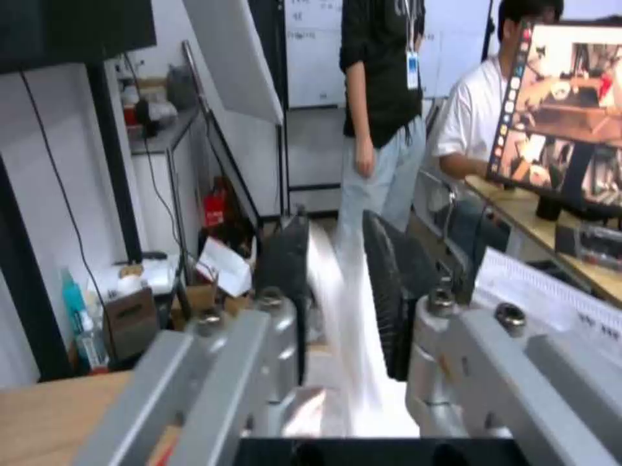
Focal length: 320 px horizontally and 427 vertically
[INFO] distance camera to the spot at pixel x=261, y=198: 2.8 m
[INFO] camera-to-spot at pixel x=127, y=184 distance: 1.2 m
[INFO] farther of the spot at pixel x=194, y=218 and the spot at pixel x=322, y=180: The spot at pixel x=322, y=180
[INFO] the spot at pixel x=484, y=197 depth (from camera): 1.2 m
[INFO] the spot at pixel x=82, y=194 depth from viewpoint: 0.9 m
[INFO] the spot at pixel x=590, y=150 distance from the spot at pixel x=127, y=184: 1.5 m
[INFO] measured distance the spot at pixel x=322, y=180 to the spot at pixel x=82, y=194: 2.0 m
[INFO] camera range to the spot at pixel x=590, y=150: 0.9 m
